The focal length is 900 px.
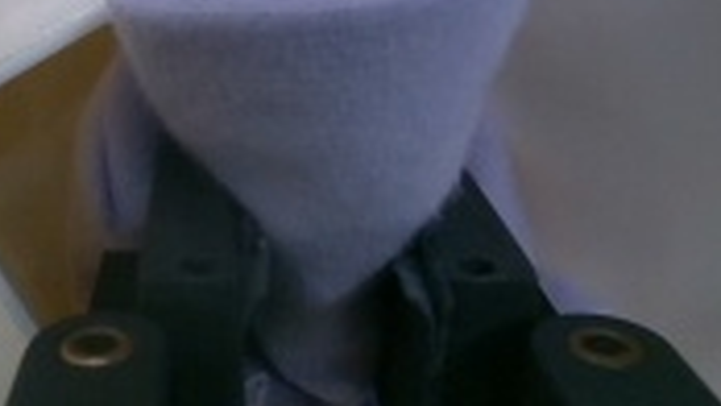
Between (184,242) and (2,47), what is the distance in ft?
0.176

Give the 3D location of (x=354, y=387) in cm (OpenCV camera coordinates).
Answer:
(-0.1, 1.9, 9.7)

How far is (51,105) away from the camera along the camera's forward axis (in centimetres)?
11.7

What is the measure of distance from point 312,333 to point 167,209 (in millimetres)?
20

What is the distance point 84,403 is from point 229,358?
0.053ft

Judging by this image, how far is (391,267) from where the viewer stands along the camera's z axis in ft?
0.297

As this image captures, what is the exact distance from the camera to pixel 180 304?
0.074 m

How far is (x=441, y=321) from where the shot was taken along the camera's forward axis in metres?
0.078

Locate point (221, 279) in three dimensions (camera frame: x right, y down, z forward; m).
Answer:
(-0.012, 0.006, 0.074)

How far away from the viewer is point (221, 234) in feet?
0.263

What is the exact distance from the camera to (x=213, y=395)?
7.7 centimetres

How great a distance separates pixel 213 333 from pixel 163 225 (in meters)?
0.012

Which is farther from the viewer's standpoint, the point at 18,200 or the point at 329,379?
the point at 18,200

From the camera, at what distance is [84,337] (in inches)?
2.75

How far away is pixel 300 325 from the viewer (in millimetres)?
92

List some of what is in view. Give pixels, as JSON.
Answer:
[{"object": "rolled lilac cloth", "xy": [333, 68]}]
